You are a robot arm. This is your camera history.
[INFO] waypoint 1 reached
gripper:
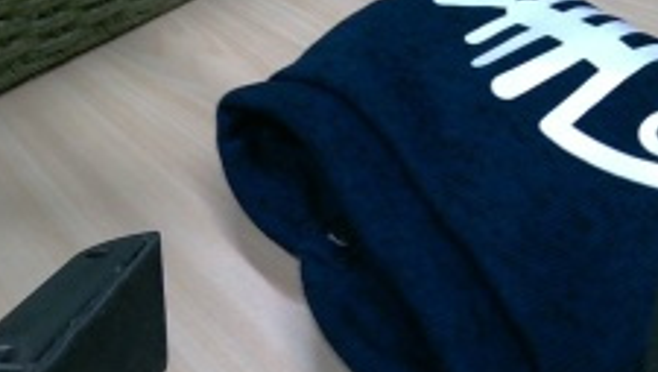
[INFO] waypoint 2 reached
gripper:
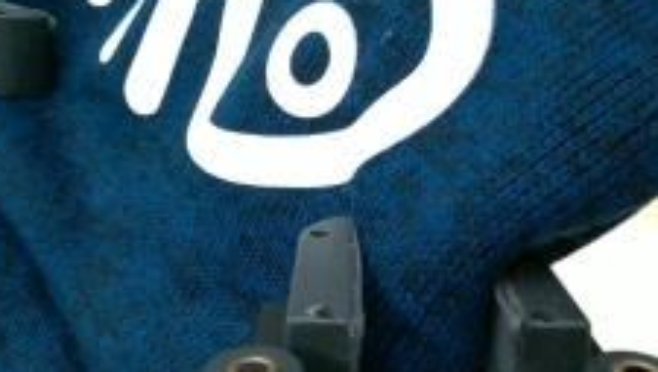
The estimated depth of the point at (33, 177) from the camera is 0.16m.
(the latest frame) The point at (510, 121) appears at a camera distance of 0.08m.
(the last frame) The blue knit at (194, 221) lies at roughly 0.12m from the camera.
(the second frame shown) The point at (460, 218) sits 0.08m from the camera.
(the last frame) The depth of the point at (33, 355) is 0.12m.
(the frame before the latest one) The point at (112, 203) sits 0.28m from the camera.
